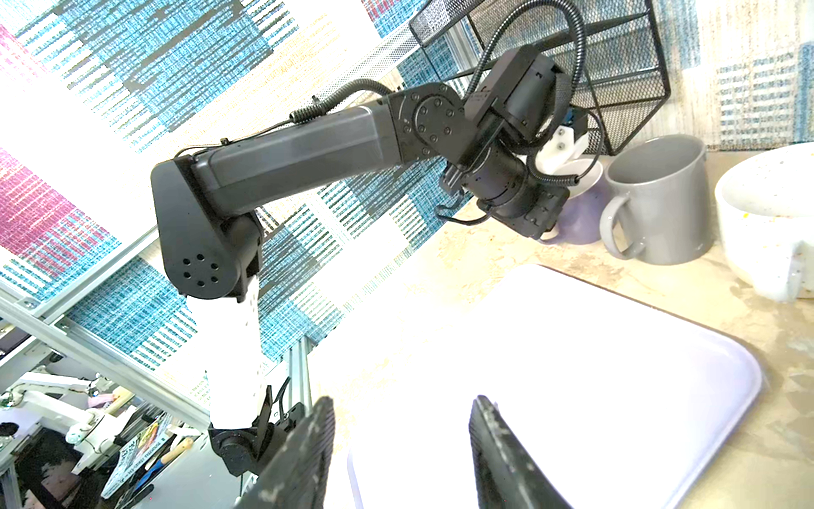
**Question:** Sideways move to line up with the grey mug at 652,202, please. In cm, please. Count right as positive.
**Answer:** 25.8

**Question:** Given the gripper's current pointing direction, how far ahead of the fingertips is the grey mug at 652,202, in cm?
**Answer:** 21.6

